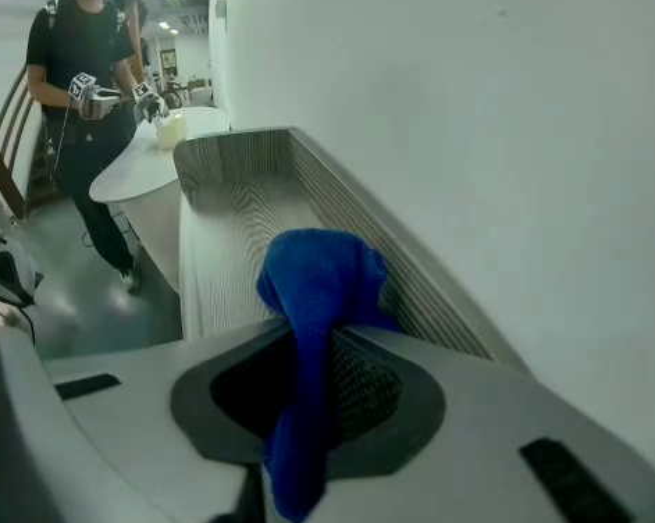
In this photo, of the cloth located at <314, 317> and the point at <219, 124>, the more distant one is the point at <219, 124>.
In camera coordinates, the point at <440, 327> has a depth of 9.4 centimeters.
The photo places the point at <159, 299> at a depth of 101.9 centimeters.
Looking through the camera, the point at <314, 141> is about 17.4 centimeters away.
